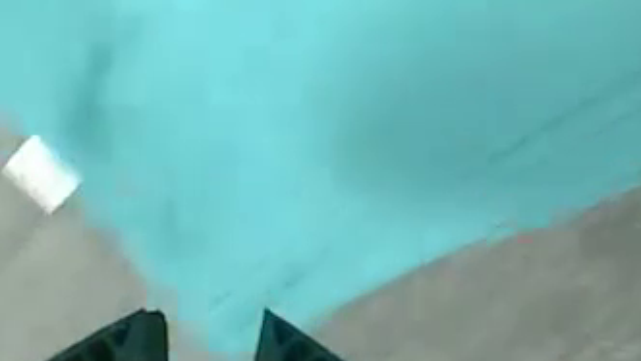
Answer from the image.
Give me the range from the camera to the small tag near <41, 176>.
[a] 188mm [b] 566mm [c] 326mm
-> [a]
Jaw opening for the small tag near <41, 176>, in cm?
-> 1.5cm
